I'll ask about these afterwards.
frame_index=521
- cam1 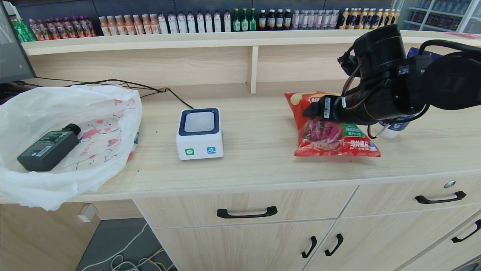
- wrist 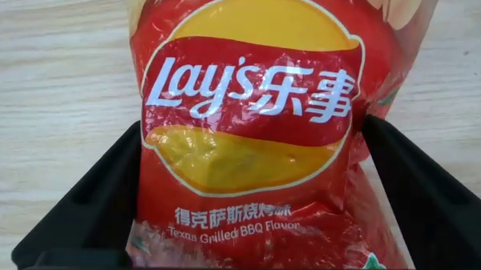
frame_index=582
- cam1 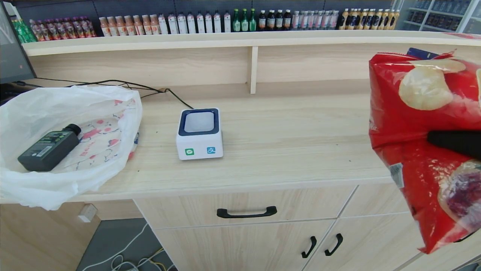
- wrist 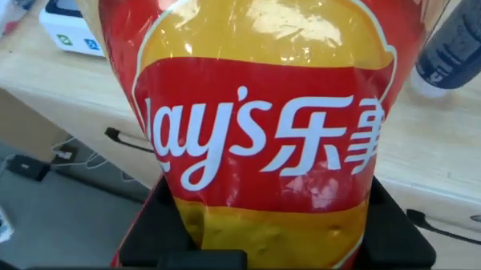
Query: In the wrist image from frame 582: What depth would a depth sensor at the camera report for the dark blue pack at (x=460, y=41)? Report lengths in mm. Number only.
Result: 254
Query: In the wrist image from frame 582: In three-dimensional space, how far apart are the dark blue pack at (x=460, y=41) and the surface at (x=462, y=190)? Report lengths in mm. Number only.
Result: 156
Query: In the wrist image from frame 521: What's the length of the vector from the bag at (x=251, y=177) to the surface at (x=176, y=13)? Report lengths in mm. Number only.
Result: 67
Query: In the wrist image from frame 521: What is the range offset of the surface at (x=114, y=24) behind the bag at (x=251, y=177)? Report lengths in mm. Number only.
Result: 118
